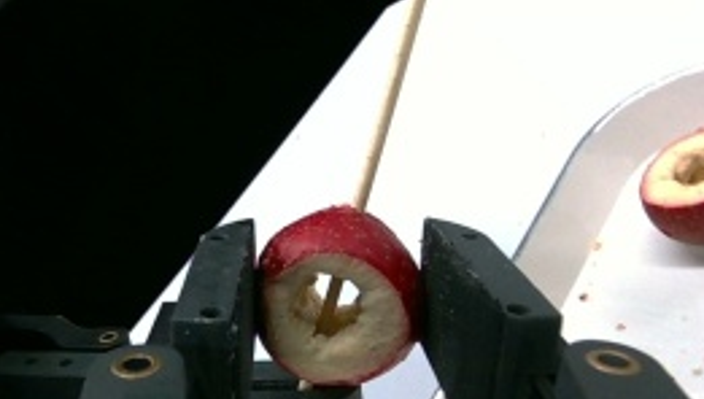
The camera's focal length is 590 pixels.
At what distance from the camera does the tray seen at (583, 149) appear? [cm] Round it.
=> 19 centimeters
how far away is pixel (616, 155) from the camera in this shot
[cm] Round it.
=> 19 centimeters
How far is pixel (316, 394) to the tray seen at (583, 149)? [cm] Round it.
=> 12 centimeters
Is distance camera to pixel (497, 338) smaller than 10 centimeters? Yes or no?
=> Yes
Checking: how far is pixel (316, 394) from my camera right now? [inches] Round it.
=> 4 inches
